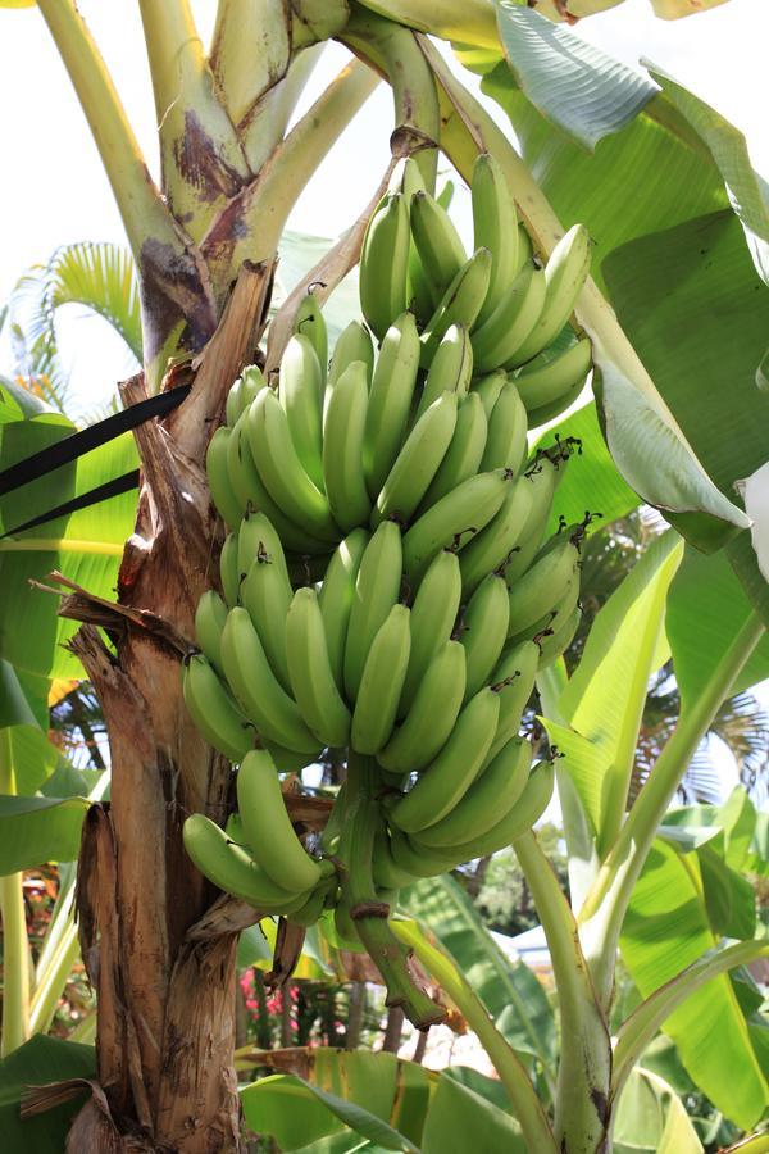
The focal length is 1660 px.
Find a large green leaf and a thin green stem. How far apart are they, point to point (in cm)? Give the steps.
Large green leaf: at (615, 687), depth ≈ 248.9 cm
Thin green stem: at (368, 895), depth ≈ 149.8 cm
Gap across the image ≈ 38.1 cm
Depth gap = 248.9 - 149.8 = 99.1 cm
Straight-line distance = √(gap across the image² + depth gap²) = √(38.1² + 99.1²) = 106.2 cm
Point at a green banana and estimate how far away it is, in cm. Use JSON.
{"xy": [390, 400], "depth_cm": 161.3}
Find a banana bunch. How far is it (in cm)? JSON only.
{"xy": [394, 567], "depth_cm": 152.6}
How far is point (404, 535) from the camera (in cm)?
157.9
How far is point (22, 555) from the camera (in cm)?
241.3
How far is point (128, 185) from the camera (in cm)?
202.6
